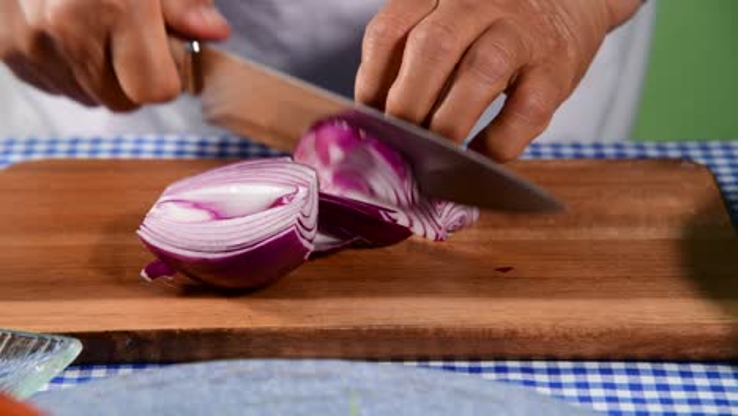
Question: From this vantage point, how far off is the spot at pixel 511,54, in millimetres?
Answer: Roughly 751 mm

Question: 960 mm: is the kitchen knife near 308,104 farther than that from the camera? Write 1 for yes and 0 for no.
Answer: 0

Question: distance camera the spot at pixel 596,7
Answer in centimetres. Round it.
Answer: Roughly 82 cm

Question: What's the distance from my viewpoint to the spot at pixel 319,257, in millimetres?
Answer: Roughly 755 mm

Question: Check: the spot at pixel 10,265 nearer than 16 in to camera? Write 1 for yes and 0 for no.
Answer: 0

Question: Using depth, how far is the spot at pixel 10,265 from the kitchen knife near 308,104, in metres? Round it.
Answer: Roughly 0.15 m

